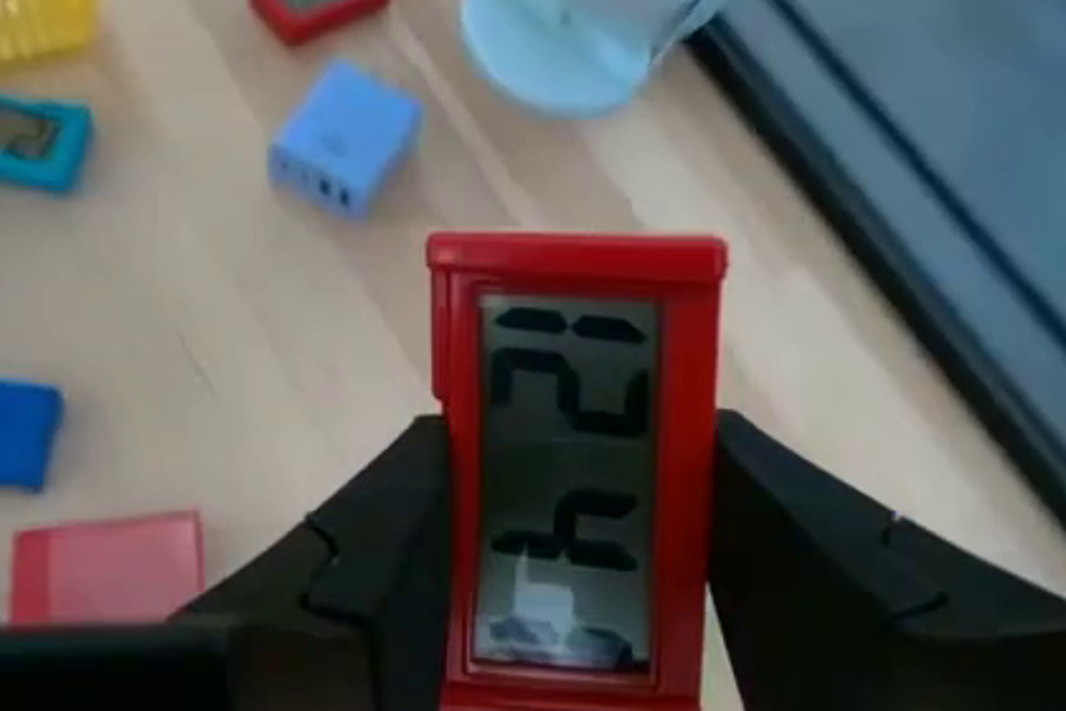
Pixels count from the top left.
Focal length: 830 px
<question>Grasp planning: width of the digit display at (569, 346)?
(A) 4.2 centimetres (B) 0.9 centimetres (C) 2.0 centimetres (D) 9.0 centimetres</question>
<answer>(C) 2.0 centimetres</answer>
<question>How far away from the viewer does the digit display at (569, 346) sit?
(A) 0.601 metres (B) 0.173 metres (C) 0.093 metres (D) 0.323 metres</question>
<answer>(C) 0.093 metres</answer>
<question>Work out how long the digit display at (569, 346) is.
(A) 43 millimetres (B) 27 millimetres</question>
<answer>(A) 43 millimetres</answer>
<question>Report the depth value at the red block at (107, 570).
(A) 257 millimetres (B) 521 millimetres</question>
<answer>(A) 257 millimetres</answer>
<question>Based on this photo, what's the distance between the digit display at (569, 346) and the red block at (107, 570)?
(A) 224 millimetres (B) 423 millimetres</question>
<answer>(A) 224 millimetres</answer>
